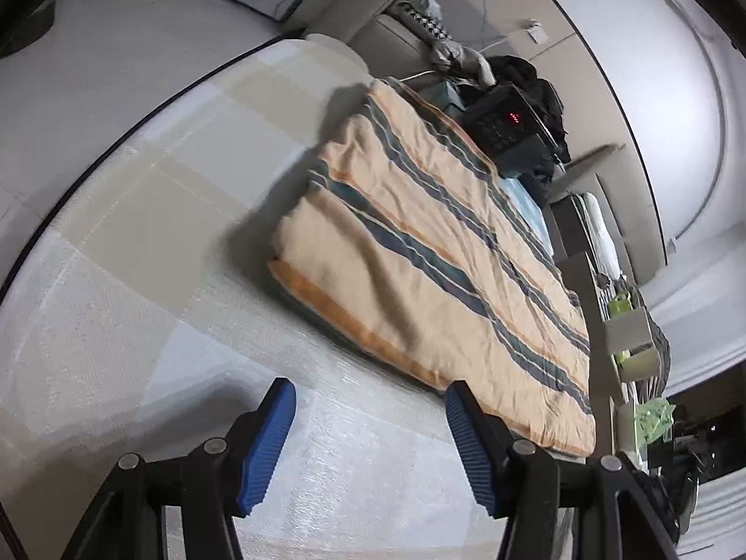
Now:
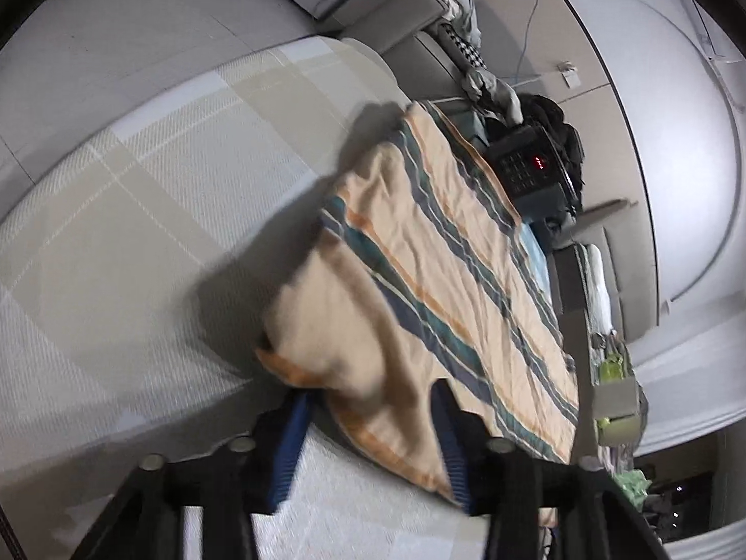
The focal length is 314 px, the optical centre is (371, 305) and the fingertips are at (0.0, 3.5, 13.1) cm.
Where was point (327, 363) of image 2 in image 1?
[319, 271]
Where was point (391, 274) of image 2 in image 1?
[374, 212]
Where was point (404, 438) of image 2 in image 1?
[402, 335]
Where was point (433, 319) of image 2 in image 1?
[417, 245]
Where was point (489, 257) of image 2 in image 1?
[468, 200]
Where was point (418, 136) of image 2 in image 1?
[383, 106]
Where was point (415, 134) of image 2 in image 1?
[380, 105]
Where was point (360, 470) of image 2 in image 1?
[370, 374]
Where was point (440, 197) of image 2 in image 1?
[412, 154]
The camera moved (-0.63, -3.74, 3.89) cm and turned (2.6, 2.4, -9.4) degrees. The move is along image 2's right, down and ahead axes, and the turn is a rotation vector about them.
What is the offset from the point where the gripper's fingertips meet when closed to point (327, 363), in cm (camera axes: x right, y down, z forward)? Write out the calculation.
Match in image 1: (319, 271)
Lens distortion: small
With the camera's turn undone = (319, 271) rotated by (-2.6, -2.4, 9.4) degrees = (311, 276)
Parallax in y = 276 − 363 = -87 px
Pixels from centre = 276 − 305 = -29 px
Depth = (focal length × move down − pixels from centre × move ahead) / parallax = (314 × (-3.74) − (-29) × 3.89) / (-87) = (-1174.36 − (-112.81)) / (-87) = -1061.55 / (-87) = 12.2 cm
Right of the camera = (x − centre x) × depth / focal length = (327 − 371) × 12.2 / 314 = -1.7 cm
Down from the camera = (y − centre y) × depth / focal length = (363 − 305) × 12.2 / 314 = 2.3 cm
From the fingertips = (right, down, depth) − fingertips = (-1.7, 2.3, 12.2) − (0.0, 3.5, 13.1) = (-1.7, -1.2, -0.9) cm
If I closed now, would that point be between the fingertips? maybe
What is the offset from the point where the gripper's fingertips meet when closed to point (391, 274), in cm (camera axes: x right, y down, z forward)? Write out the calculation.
Match in image 1: (374, 212)
Lens distortion: small
With the camera's turn undone = (374, 212) rotated by (-2.6, -2.4, 9.4) degrees = (375, 228)
Parallax in y = 228 − 274 = -46 px
Pixels from centre = 228 − 305 = -77 px
Depth = (focal length × move down − pixels from centre × move ahead) / parallax = (314 × (-3.74) − (-77) × 3.89) / (-46) = (-1174.36 − (-299.53)) / (-46) = -874.83 / (-46) = 19.0 cm
Right of the camera = (x − centre x) × depth / focal length = (391 − 371) × 19.0 / 314 = 1.2 cm
Down from the camera = (y − centre y) × depth / focal length = (274 − 305) × 19.0 / 314 = -1.9 cm
From the fingertips = (right, down, depth) − fingertips = (1.2, -1.9, 19.0) − (0.0, 3.5, 13.1) = (1.2, -5.4, 5.9) cm
If I closed now, would that point be between the fingertips? no
